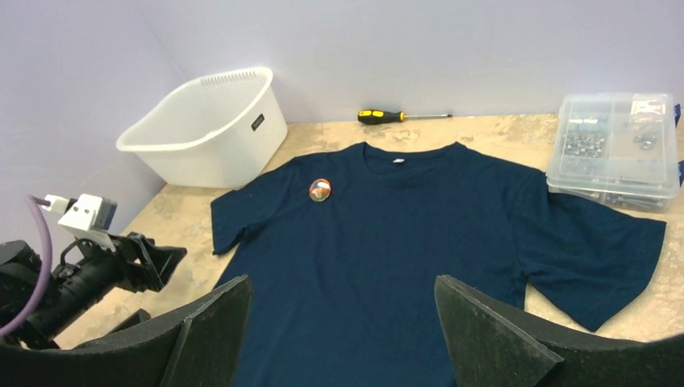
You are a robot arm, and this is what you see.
finger-to-clothing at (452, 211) gap ... 41.3 cm
